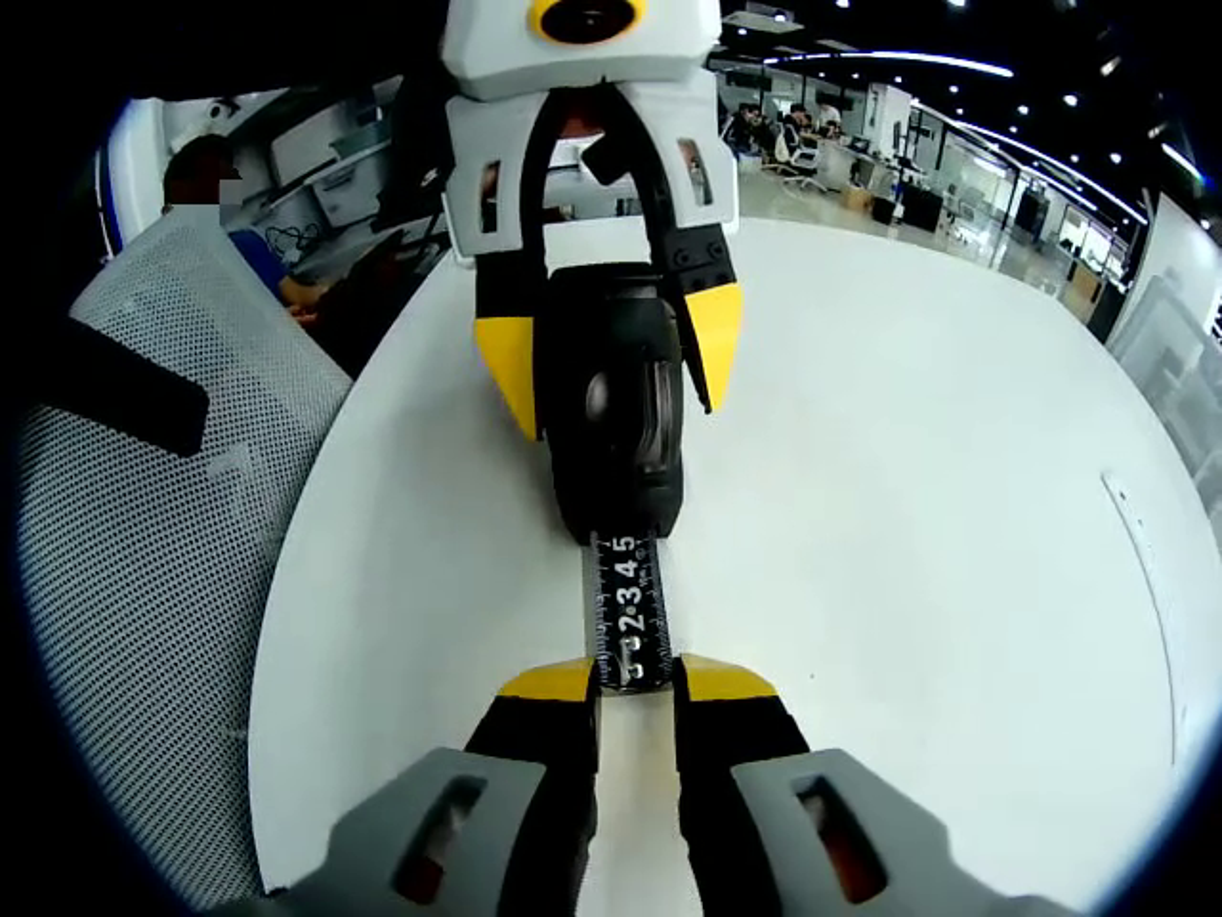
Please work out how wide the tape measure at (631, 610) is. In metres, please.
Approximately 0.023 metres.
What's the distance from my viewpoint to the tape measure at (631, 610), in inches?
Approximately 4.9 inches.
